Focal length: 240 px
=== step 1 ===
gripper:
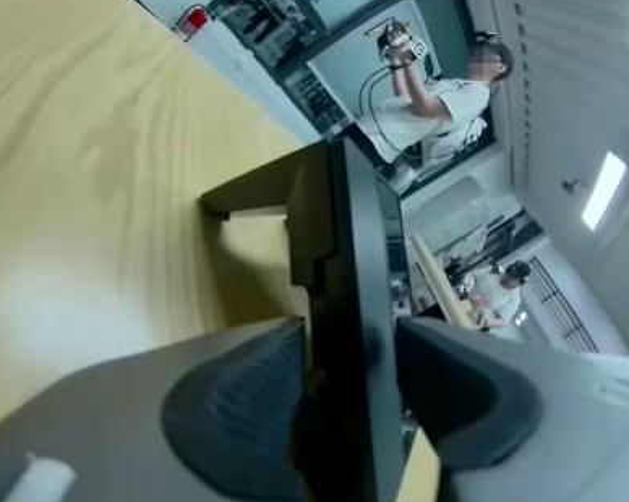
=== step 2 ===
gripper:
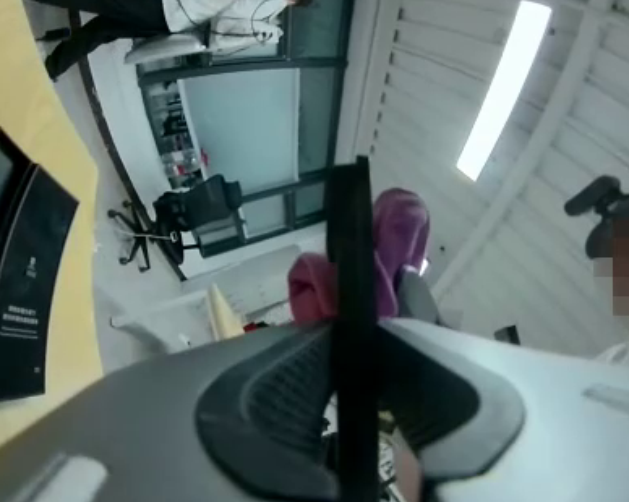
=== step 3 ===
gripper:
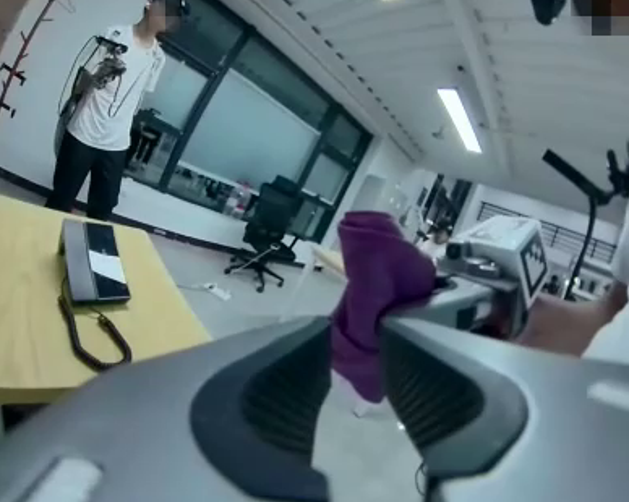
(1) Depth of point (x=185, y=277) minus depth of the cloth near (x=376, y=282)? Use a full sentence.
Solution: Compared with the cloth near (x=376, y=282), point (x=185, y=277) is farther from the lens by 6.3 feet.
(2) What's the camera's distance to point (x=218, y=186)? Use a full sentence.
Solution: In camera coordinates, point (x=218, y=186) has a depth of 9.3 feet.
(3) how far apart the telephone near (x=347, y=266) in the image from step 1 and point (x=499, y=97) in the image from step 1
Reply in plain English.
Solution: Straight-line distance, the telephone near (x=347, y=266) in the image from step 1 to point (x=499, y=97) in the image from step 1: 11.7 feet.
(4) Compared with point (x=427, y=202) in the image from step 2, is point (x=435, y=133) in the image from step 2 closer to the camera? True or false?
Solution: true
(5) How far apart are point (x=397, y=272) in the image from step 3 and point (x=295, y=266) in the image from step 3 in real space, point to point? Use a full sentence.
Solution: The direct distance between point (x=397, y=272) in the image from step 3 and point (x=295, y=266) in the image from step 3 works out to 11.7 feet.
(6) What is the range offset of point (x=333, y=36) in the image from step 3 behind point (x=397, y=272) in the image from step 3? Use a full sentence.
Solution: Subtracting the depth of point (x=397, y=272) in the image from step 3 from that of point (x=333, y=36) in the image from step 3 gives 6.3 feet.
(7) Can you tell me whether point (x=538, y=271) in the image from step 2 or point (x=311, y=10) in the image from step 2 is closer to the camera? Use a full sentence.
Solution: Of point (x=538, y=271) in the image from step 2 and point (x=311, y=10) in the image from step 2, the one in front from the camera's view is point (x=538, y=271) in the image from step 2.
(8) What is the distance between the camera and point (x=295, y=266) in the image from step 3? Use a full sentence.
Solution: Measured from the camera, point (x=295, y=266) in the image from step 3 is 12.1 feet away.
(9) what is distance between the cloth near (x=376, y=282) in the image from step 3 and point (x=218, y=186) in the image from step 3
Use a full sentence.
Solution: Point (x=218, y=186) in the image from step 3 lies at a distance from the cloth near (x=376, y=282) in the image from step 3 of about 10.0 feet.
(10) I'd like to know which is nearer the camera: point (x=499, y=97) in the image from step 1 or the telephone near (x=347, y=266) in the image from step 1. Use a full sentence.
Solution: Looking at point (x=499, y=97) in the image from step 1 and the telephone near (x=347, y=266) in the image from step 1, what sits nearer the lens is the telephone near (x=347, y=266) in the image from step 1.
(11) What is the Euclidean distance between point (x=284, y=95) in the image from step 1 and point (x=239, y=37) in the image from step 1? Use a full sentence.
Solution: The straight-line distance between point (x=284, y=95) in the image from step 1 and point (x=239, y=37) in the image from step 1 is 2.2 feet.
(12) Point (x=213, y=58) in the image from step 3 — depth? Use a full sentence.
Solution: Looking through the camera, point (x=213, y=58) in the image from step 3 is about 6.9 feet away.
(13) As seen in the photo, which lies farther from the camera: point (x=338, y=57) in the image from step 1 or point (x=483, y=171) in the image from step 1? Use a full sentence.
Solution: For point (x=338, y=57) in the image from step 1 versus point (x=483, y=171) in the image from step 1, the deeper object is point (x=483, y=171) in the image from step 1.
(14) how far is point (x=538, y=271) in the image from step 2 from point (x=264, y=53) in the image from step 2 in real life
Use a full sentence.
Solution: The estimated distance from point (x=538, y=271) in the image from step 2 to point (x=264, y=53) in the image from step 2 is 10.2 feet.
